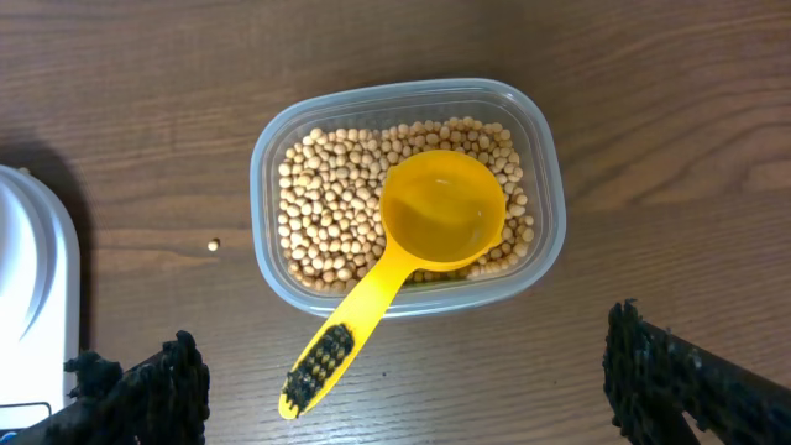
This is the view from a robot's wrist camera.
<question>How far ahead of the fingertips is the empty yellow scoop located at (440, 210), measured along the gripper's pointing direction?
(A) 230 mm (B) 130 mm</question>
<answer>(B) 130 mm</answer>
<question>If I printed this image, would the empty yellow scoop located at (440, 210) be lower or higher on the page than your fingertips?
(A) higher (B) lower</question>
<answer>(A) higher</answer>
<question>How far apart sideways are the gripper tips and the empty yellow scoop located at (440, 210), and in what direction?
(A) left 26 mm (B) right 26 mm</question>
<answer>(B) right 26 mm</answer>
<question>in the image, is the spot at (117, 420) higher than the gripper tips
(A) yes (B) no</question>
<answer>(B) no</answer>
